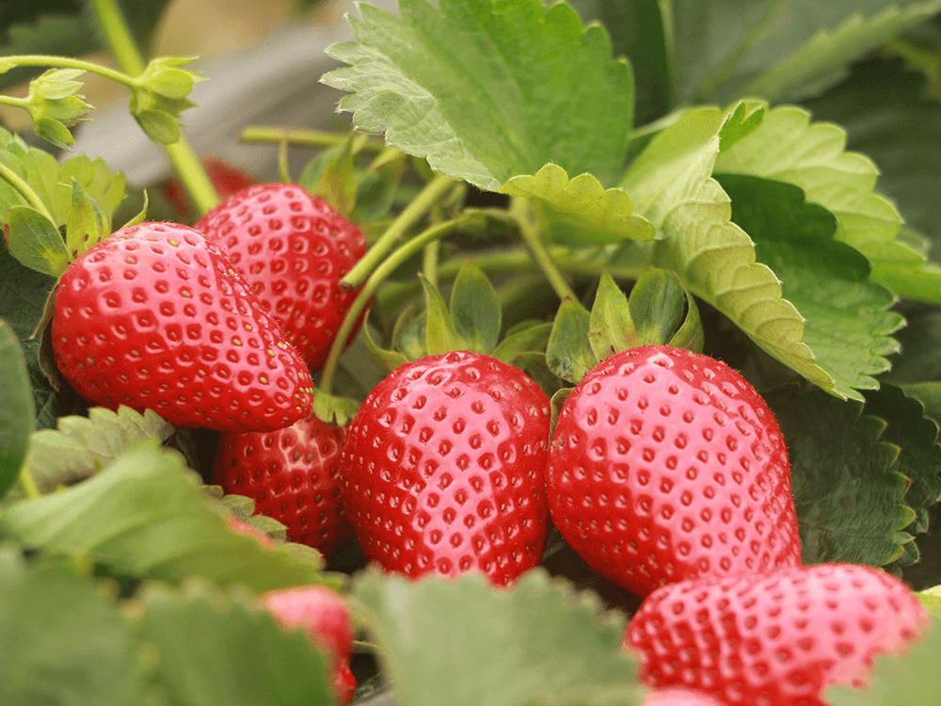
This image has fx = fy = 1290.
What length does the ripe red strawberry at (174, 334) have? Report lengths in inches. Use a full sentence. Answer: Based on the photo, the length of the ripe red strawberry at (174, 334) is estimated at 1.5 inches.
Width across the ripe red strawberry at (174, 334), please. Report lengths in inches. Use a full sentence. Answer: Side to side, the width of the ripe red strawberry at (174, 334) is about 1.0 inches.
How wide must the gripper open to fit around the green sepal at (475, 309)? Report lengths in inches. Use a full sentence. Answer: The green sepal at (475, 309) measures 0.3 inches across.
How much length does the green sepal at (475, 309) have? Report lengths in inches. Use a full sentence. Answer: At its longest, the green sepal at (475, 309) measures roughly 0.6 inches.
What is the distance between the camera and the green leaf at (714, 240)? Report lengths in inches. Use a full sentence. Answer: The distance from the camera to the green leaf at (714, 240) is 7.3 inches.
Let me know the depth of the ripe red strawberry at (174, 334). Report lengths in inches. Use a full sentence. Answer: The ripe red strawberry at (174, 334) lies at roughly 6.9 inches from the camera.
